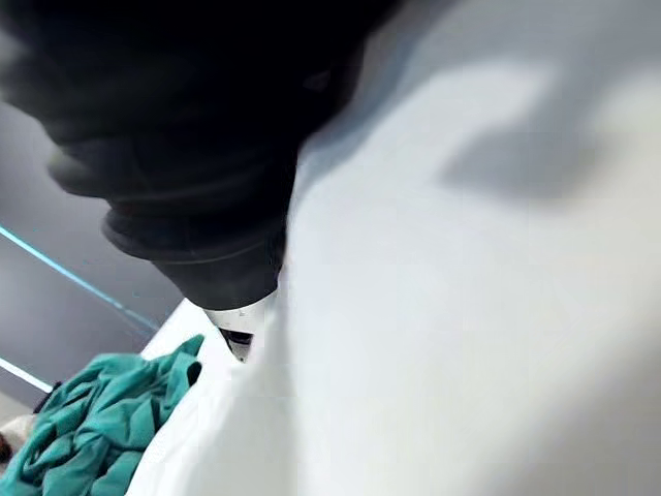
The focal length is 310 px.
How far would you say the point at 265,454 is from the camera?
0.076 metres

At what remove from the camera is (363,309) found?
0.078 metres

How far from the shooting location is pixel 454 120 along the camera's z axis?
7.9 cm

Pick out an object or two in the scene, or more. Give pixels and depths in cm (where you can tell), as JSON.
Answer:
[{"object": "duvet", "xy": [475, 310], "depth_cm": 5.9}, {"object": "teal cloth", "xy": [93, 434]}]

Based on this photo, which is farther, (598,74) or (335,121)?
(335,121)

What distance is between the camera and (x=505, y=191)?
66 mm

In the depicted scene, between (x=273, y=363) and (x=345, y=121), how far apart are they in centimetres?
8.0

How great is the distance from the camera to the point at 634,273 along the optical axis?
45 mm

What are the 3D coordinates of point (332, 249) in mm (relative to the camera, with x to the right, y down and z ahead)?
(3, -3, 90)

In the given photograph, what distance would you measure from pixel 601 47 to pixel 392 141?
0.047 meters

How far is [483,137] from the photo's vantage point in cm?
7.3

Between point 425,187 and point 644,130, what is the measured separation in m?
0.039

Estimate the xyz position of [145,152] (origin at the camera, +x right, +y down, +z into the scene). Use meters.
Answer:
(-0.054, -0.033, 0.096)

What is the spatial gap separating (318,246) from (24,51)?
0.086 meters

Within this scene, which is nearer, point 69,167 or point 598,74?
point 598,74

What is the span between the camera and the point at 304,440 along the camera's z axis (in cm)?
7.1

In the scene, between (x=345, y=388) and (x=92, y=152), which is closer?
(x=345, y=388)

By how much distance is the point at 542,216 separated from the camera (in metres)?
0.061
